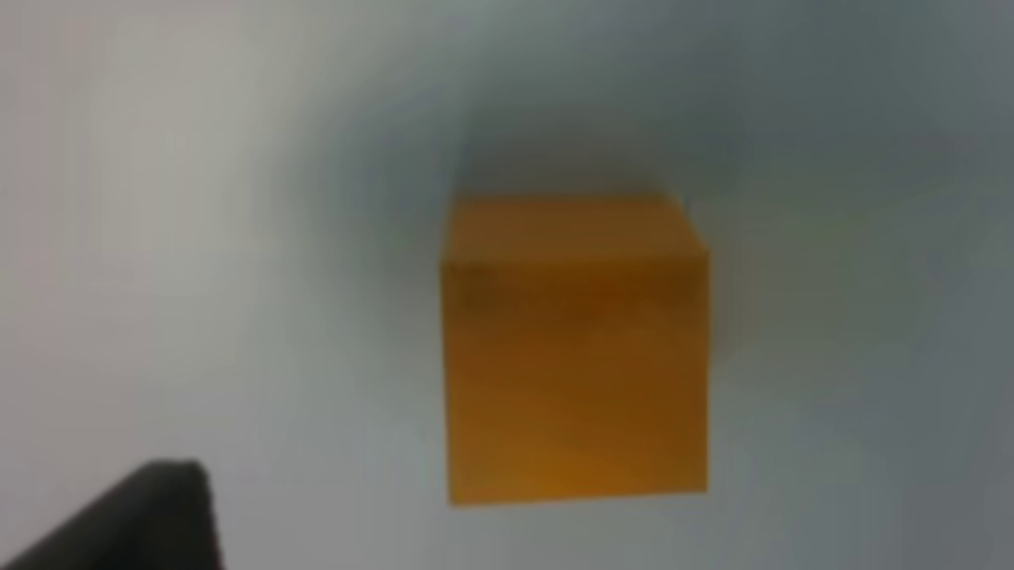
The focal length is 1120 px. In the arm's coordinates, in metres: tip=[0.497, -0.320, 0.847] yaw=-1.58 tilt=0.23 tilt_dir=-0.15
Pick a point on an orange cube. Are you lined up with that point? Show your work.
Orange cube: at (575, 298)
Where the gripper would land: (589, 373)
Offset right in the picture ≈ -0.002 m
Offset up in the picture ≈ 0.011 m
Picture right, in the arm's axes = (cos(yaw), sin(yaw)) = (cos(-1.58), sin(-1.58)) = (-0.009, -1.000)
Picture up, in the arm's axes = (-sin(yaw), cos(yaw)) = (1.000, -0.009)
Move = offset right · picture right + offset up · picture up = -0.002 · (-0.009, -1.000) + 0.011 · (1.000, -0.009) = (0.011, 0.002) m
Goal = tip + move = (0.497, -0.320) + (0.011, 0.002) = (0.508, -0.318) m
Length of the move = √(0.011² + 0.002²) = 0.011 m
Lined up (within 0.02 m)? 0.011 < 0.02, so yes
